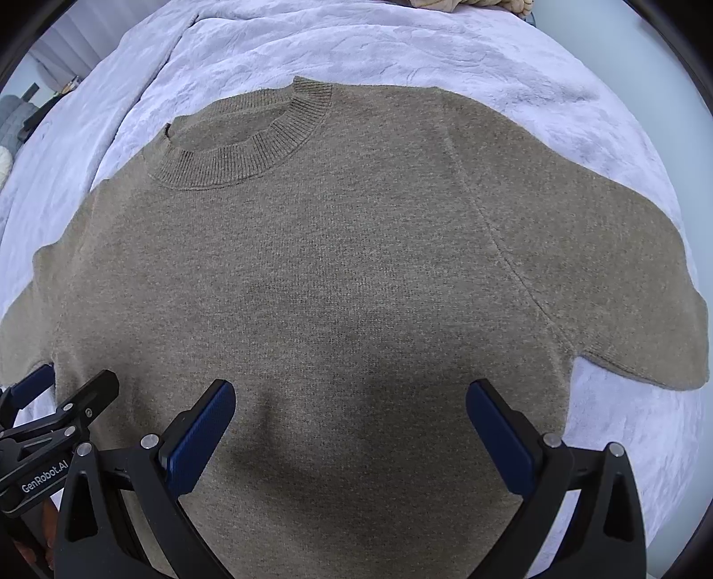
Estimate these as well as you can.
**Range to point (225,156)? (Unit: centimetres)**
17.1 cm.

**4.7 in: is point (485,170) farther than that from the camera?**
Yes.

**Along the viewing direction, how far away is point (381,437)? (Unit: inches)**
5.2 in.

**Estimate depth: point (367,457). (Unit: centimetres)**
Approximately 13.2 cm.

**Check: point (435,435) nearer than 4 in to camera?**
No.

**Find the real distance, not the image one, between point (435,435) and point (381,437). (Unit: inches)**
~1.1 in

